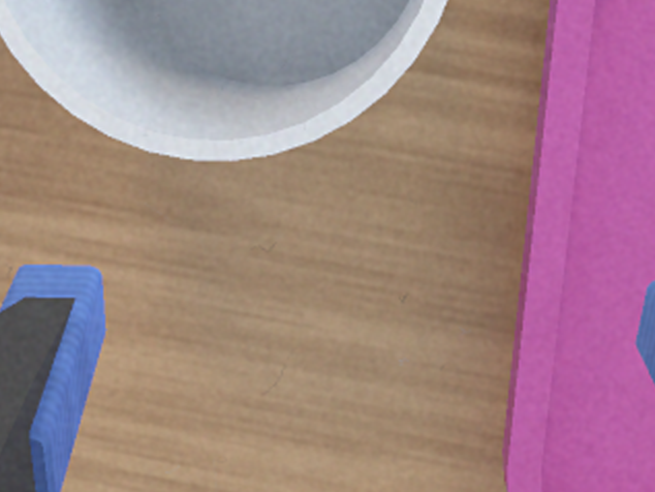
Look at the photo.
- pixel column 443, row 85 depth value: 23.2 cm
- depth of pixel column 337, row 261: 24.3 cm
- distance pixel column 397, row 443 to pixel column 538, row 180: 7.2 cm
